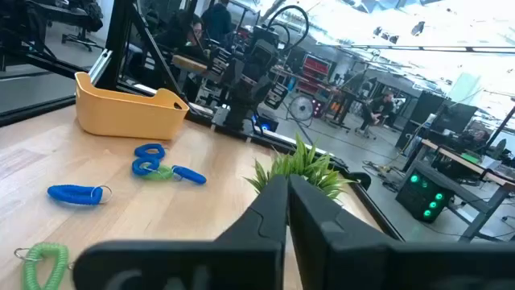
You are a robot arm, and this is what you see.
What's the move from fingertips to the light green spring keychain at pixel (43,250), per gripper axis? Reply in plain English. 21.5 cm left, 12.6 cm down and 10.2 cm forward from the fingertips.
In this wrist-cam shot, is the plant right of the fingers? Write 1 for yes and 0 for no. 1
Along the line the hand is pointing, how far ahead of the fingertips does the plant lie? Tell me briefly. About 19.5 cm, forward only.
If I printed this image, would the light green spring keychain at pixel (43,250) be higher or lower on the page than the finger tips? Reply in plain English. In the image, the light green spring keychain at pixel (43,250) appears lower than the finger tips.
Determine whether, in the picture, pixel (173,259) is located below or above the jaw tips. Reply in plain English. Pixel (173,259) appears below the jaw tips in the picture.
